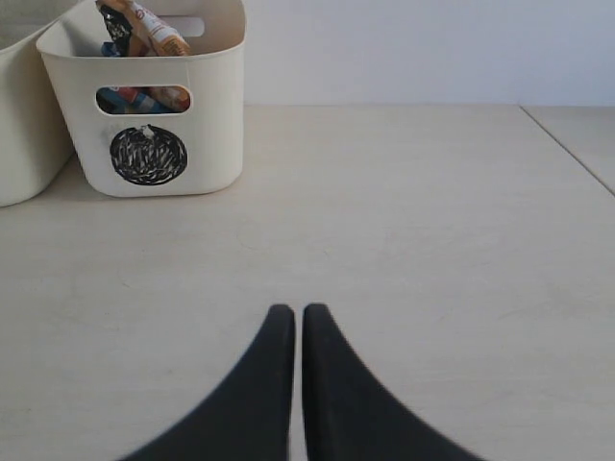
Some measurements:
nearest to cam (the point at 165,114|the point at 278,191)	the point at 165,114
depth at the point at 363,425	0.068 m
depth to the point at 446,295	0.374 m
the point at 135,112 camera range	0.478 m
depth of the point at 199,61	0.388 m
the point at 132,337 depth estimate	0.333 m
